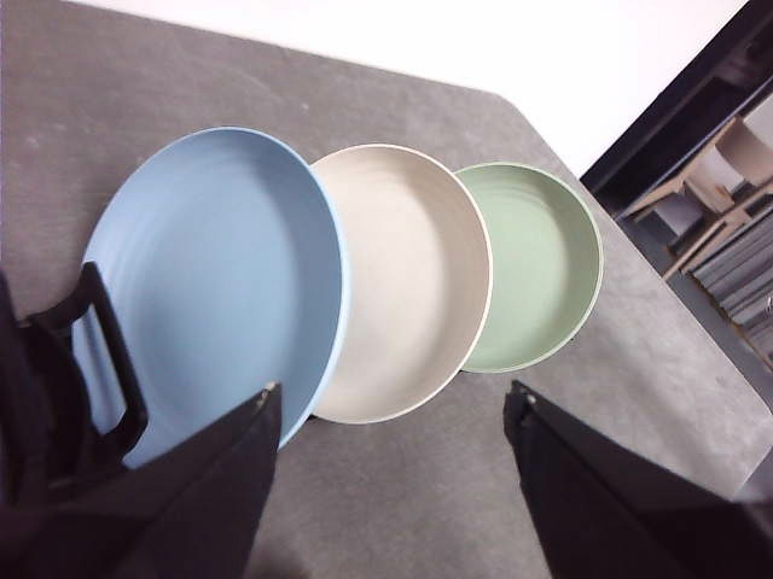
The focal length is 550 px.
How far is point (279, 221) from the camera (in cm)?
32.7
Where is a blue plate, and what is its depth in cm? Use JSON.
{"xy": [211, 282], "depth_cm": 34.6}
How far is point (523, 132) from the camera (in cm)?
108.1
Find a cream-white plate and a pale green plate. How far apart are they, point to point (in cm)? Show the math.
Cream-white plate: at (404, 278), depth: about 39.9 cm
Pale green plate: at (533, 259), depth: about 51.5 cm
Gap across the image: about 12.5 cm
Depth gap = 51.5 - 39.9 = 11.6 cm
Total distance = sqrt(gap across the image^2 + depth gap^2) = sqrt(12.5^2 + 11.6^2) = 17.1 cm
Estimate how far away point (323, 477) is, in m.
0.398
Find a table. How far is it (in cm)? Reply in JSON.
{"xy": [145, 86], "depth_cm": 57.3}
